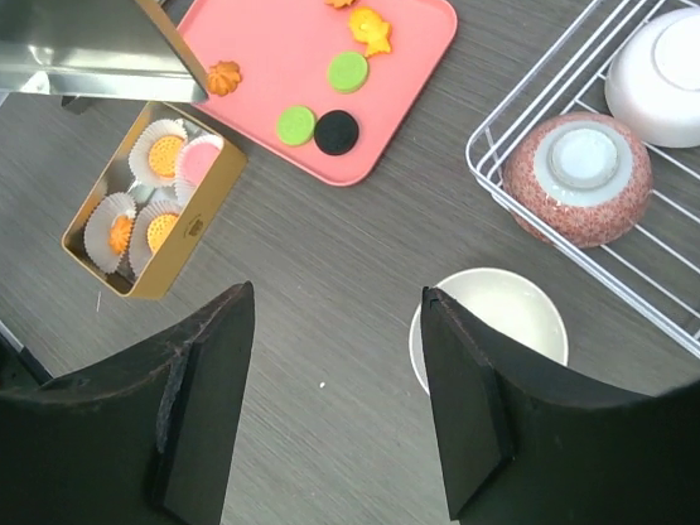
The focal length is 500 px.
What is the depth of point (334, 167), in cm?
50.2
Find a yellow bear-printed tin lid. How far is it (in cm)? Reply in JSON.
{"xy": [46, 14], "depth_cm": 18.9}
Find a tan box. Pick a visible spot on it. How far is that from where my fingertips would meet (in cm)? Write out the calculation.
Where the fingertips would meet: pixel (334, 295), depth ≈ 14.9 cm
Tan box: pixel (163, 268), depth ≈ 50.8 cm
Forward = object depth - fingertip depth = 50.8 - 14.9 = 35.9 cm
Right of the fingertips ≈ -18.3 cm
Down from the fingertips ≈ 1.6 cm
Distance = √(forward² + right² + down²) = √(35.9² + (-18.3)² + 1.6²) = 40.3 cm
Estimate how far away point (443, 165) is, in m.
0.474
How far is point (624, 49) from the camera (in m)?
0.395
